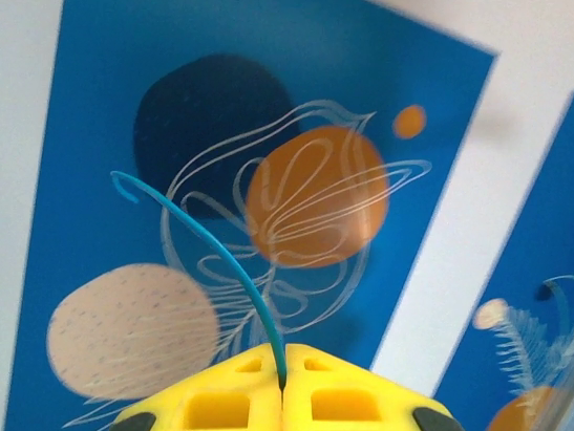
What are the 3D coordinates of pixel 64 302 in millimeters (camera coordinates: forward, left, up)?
(395, 217, -85)

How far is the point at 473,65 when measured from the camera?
441 mm

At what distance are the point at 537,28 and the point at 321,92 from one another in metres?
0.258

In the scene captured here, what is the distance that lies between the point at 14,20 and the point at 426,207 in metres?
0.436

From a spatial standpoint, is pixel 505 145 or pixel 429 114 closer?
pixel 429 114

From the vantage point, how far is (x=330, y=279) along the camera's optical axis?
1.576ft

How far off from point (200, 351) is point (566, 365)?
0.603 m

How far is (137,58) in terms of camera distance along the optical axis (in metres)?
0.342

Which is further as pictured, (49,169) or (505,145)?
(505,145)

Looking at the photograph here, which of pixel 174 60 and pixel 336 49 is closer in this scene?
pixel 174 60

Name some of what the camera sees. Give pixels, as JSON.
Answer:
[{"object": "thin blue cable", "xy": [225, 256]}]

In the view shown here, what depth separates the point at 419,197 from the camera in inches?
18.84

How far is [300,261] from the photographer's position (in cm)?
46.0

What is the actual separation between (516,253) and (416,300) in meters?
0.156

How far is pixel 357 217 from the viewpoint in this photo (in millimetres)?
462

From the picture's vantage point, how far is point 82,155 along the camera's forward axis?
0.355m

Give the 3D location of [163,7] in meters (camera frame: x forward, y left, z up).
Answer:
(0.335, 0.102, 0.172)

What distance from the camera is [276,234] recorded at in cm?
43.9
